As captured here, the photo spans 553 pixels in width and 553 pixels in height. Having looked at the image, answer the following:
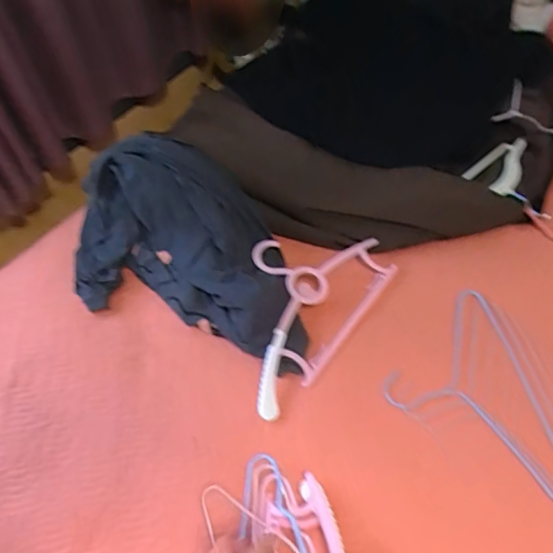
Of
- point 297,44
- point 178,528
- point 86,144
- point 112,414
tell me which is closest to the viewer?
point 178,528

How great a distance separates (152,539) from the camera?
544 mm

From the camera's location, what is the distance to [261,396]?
619 mm

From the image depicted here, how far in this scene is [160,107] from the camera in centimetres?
178.9

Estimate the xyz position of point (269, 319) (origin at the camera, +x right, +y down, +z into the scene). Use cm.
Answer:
(-0.9, 5.5, 65.2)

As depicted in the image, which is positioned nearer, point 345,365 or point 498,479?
point 498,479

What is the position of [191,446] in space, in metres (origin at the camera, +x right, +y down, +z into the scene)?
(-0.102, 0.203, 0.605)

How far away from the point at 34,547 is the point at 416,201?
66.8 cm

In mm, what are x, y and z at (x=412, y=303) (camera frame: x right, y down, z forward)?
(188, 37, 701)

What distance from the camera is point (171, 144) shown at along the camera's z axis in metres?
0.771

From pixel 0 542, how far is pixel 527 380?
2.102 ft

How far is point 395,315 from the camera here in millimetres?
690

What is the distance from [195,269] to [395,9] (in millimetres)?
840

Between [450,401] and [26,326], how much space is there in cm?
57.9

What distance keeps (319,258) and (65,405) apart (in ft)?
1.295

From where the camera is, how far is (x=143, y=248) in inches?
29.79

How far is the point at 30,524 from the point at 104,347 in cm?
22.0

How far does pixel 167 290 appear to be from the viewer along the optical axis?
0.725 metres

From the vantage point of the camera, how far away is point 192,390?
0.638 metres

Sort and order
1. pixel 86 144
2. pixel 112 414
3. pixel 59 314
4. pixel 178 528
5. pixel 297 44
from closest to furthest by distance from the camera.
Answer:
pixel 178 528, pixel 112 414, pixel 59 314, pixel 297 44, pixel 86 144

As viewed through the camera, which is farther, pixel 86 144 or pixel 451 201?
pixel 86 144

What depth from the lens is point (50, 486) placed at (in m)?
0.591
